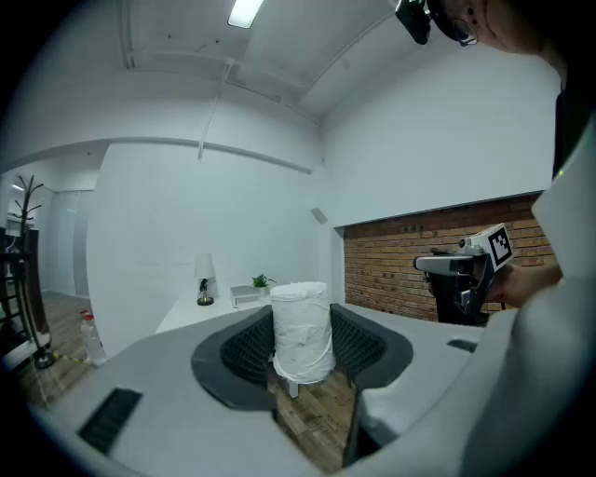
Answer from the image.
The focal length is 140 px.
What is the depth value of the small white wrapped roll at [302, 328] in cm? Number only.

8.0

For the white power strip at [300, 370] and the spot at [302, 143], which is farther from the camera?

no white power strip in this image

